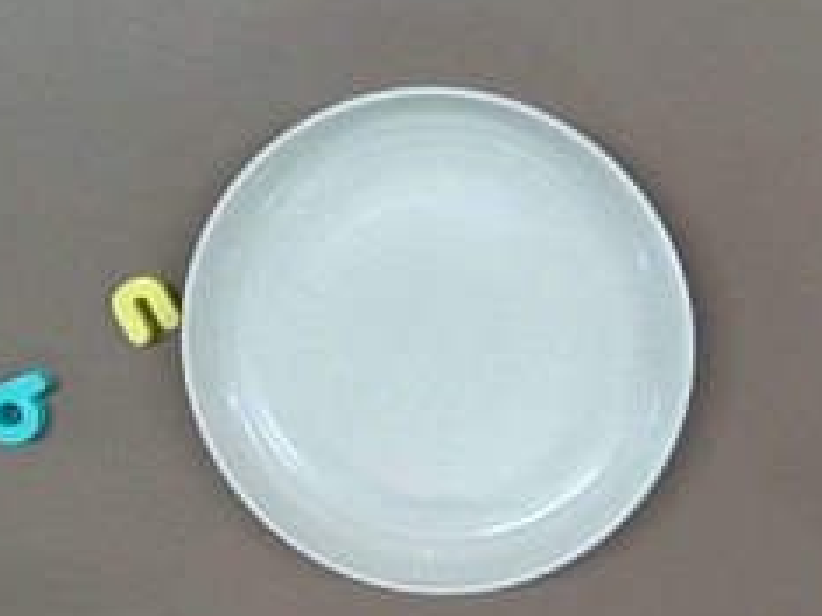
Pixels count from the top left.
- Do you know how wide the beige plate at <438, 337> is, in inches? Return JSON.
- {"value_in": 7.9}
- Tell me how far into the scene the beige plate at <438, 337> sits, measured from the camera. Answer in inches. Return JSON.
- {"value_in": 21.5}
